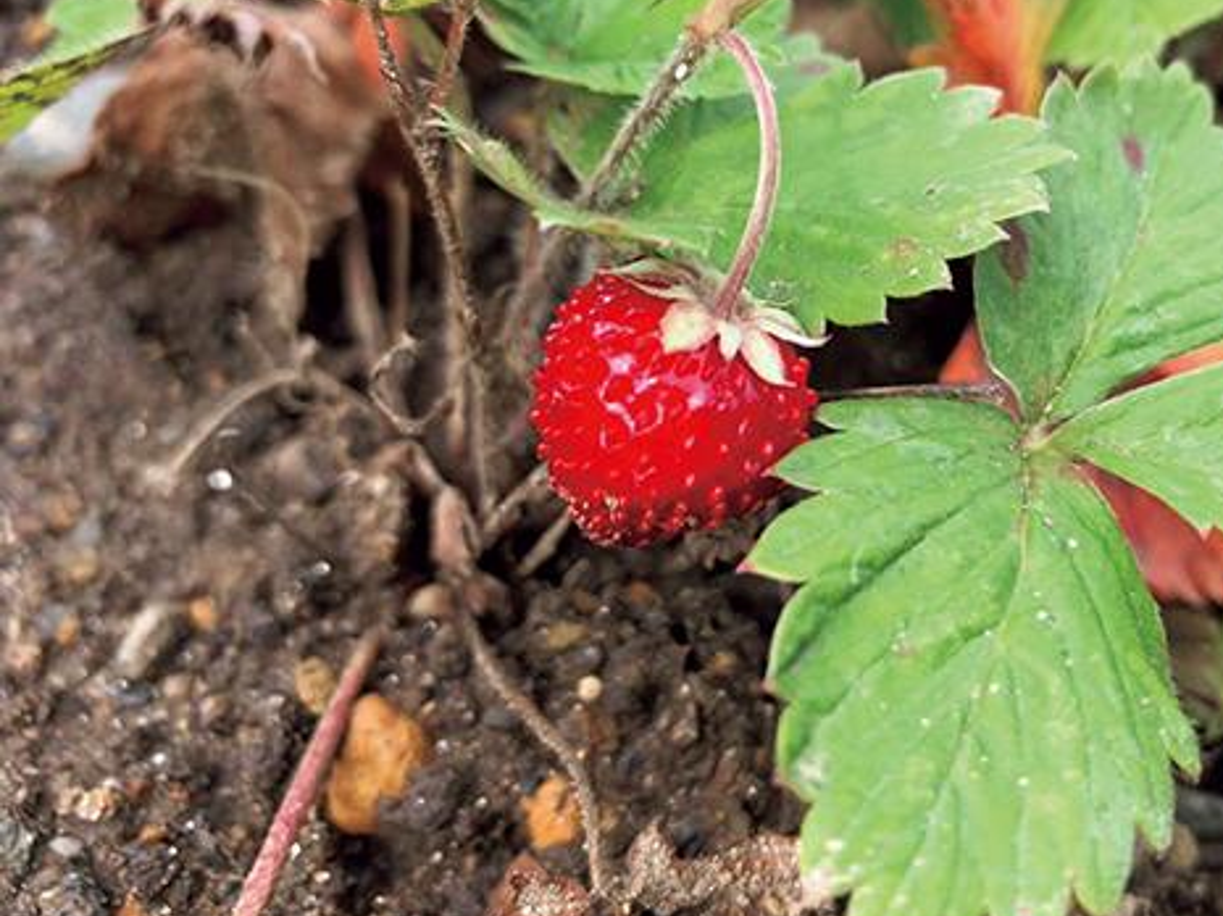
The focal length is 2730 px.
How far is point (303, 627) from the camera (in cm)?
17.2
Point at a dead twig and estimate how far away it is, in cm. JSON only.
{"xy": [427, 172], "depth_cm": 14.7}
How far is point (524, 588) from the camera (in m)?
0.174
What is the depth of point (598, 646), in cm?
17.1
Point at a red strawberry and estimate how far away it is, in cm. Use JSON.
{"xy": [664, 409], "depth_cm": 14.2}
